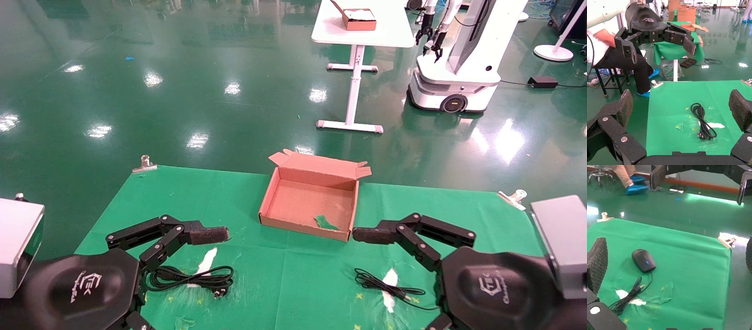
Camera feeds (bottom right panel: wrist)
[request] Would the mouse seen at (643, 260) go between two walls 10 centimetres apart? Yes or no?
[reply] Yes
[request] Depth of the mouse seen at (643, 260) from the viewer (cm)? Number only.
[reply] 71.4
